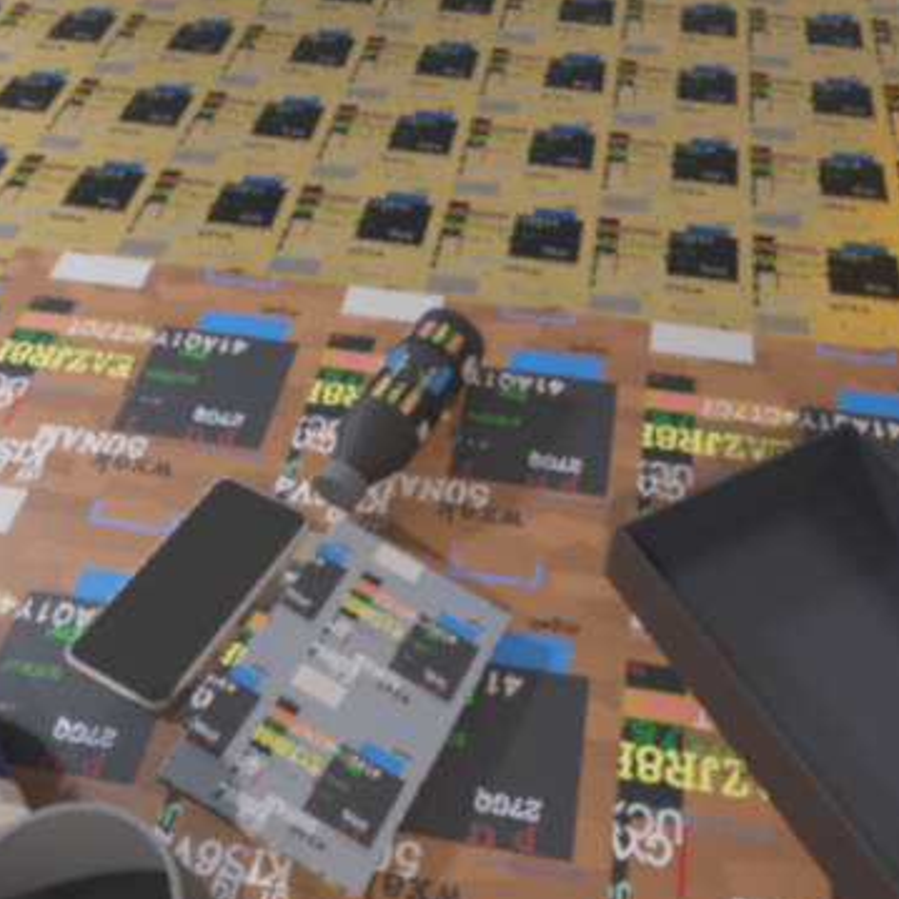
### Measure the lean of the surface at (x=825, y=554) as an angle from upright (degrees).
Approx. 90°.

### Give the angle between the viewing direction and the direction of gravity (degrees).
Approx. 40°.

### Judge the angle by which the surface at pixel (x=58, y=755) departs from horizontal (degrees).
Approx. 0°.

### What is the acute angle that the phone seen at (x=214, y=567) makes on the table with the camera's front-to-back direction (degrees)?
Approx. 29°.

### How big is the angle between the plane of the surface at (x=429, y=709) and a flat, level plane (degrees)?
Approx. 14°.

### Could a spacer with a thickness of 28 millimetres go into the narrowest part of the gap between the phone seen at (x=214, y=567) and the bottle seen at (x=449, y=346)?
No.

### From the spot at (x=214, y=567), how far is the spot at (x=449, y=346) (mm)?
Approx. 198 millimetres.

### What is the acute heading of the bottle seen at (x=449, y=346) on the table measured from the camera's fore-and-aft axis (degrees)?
Approx. 28°.

